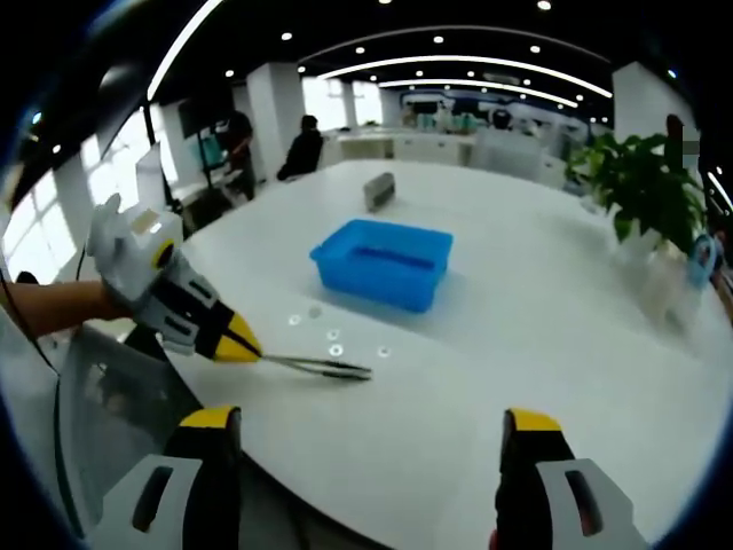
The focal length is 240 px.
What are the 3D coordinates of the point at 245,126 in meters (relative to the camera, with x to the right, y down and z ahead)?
(-1.290, -1.725, 1.843)

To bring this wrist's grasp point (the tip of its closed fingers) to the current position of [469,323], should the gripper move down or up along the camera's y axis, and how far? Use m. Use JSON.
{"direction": "up", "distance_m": 0.025}

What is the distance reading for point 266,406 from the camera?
8.33 inches

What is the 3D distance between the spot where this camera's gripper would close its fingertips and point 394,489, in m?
0.10

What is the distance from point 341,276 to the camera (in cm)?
32.0

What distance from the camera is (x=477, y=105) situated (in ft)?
11.45

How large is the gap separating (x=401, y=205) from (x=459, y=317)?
0.38m

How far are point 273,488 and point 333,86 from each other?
6.13 m

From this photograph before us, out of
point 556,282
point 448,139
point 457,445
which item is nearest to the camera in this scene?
point 457,445

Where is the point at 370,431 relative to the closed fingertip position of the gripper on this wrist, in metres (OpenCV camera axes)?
(-0.003, 0.060, 0.064)

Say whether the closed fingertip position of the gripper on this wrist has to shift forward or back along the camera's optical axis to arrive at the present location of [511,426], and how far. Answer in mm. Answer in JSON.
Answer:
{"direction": "back", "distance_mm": 45}

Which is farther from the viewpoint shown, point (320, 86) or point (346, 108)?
point (346, 108)

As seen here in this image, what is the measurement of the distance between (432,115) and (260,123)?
129.74 inches

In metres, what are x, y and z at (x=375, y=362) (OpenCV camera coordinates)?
(0.005, 0.073, 0.246)

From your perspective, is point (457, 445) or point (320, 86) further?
point (320, 86)

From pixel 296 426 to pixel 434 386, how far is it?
13.8 centimetres

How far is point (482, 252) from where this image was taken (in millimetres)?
386

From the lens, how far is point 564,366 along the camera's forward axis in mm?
204

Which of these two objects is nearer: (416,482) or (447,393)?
(416,482)

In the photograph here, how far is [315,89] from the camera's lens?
3.69 meters

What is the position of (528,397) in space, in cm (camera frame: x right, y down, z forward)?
(15.9, 10.5, 18.9)

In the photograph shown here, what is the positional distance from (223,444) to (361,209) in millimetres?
571

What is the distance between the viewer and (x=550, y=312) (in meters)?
0.27

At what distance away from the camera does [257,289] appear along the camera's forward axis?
36.2 cm

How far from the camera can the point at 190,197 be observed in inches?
59.70

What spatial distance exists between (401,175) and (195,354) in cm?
82.2

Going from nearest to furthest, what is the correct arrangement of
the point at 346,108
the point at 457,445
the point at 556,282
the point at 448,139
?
the point at 457,445 → the point at 556,282 → the point at 448,139 → the point at 346,108
